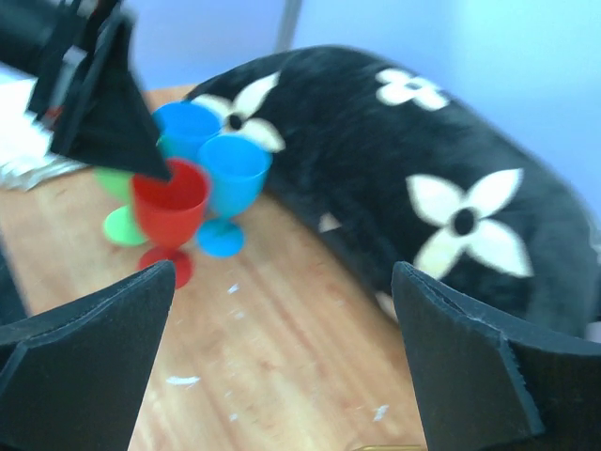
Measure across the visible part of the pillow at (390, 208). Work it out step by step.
Real size ≈ 28.0 cm
Opposite edges: (339, 259), (482, 120)
Size in pixels = √((482 − 339)² + (259 − 120)²) = 199 px
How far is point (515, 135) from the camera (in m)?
0.619
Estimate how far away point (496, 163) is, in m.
0.443
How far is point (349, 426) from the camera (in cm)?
44.4
